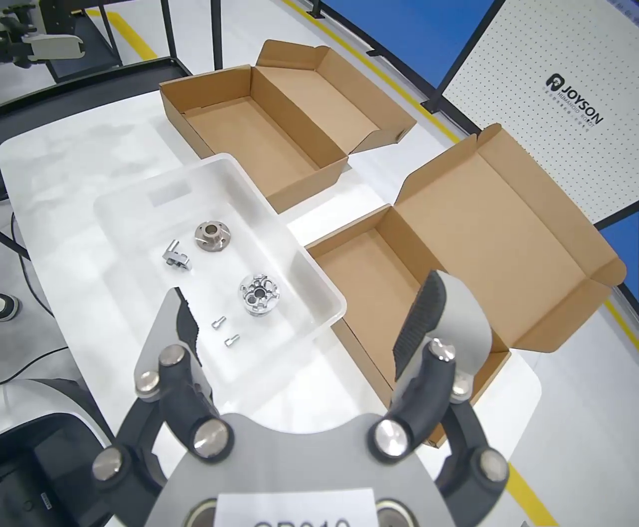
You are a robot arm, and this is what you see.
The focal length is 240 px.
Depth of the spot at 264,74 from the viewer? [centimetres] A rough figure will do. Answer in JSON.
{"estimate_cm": 50}
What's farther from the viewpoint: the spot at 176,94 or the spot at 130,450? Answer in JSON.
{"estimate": "spot at 176,94"}
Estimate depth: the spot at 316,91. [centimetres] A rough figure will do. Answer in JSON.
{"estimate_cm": 55}
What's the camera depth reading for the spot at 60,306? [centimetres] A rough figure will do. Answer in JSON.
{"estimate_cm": 30}
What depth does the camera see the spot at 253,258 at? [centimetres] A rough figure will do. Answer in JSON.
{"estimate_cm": 40}
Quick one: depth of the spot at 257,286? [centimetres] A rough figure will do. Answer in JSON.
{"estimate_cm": 34}
